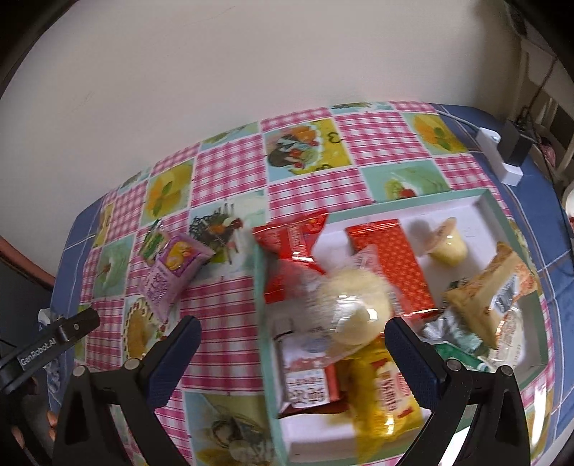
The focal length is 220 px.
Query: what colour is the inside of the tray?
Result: the inside of the tray is white.
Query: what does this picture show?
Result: it shows a tray of assorted packets on a table with a patterned cloth, seen from just above a black gripper.
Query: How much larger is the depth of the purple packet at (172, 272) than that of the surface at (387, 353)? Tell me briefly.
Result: The purple packet at (172, 272) sits 88 mm further back.
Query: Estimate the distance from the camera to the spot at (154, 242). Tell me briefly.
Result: 267 mm from the camera.
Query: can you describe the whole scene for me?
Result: a tray full of colourful wrapped packets sits on a patchwork-style checked tablecloth, with a couple more small items lying on the cloth to its left. there's a plain pale wall behind the table and some cables and a plug over on the right. black gripper parts poke in along the bottom of the view.
